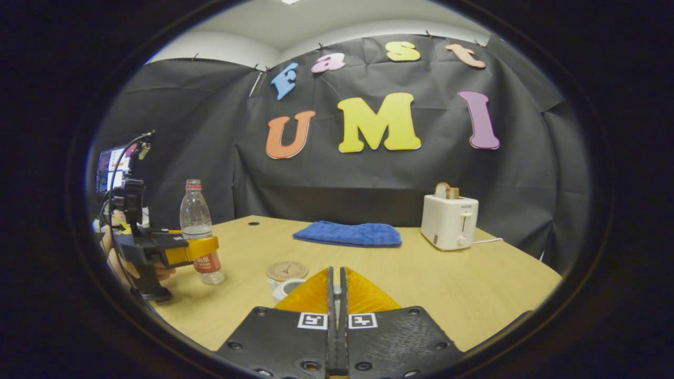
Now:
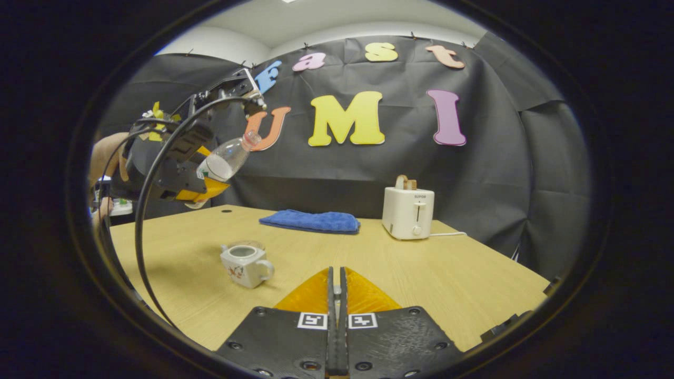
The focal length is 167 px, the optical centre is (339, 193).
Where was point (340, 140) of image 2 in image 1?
[373, 145]
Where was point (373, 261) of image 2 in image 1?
[426, 278]
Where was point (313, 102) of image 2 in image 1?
[339, 105]
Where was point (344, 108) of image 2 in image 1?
[375, 111]
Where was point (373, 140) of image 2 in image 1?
[408, 145]
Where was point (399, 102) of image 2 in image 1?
[431, 104]
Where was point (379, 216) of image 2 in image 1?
[417, 224]
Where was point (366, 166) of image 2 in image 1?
[403, 172]
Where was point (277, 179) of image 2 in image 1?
[307, 188]
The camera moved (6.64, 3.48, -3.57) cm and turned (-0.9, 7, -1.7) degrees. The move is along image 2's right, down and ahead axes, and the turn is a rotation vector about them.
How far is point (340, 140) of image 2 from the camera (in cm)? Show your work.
In image 1: (373, 145)
Lens distortion: too large to triangulate
Depth by eye ≈ 72.2 cm
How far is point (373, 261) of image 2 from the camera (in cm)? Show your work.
In image 1: (426, 278)
Lens distortion: too large to triangulate
Depth by eye ≈ 33.3 cm
